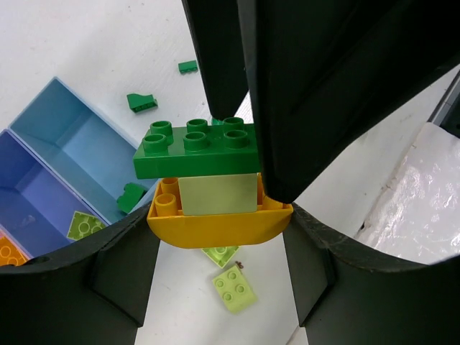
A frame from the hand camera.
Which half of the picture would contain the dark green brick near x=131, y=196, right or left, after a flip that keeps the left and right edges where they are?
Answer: left
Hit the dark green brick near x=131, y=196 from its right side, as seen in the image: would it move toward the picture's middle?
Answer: no
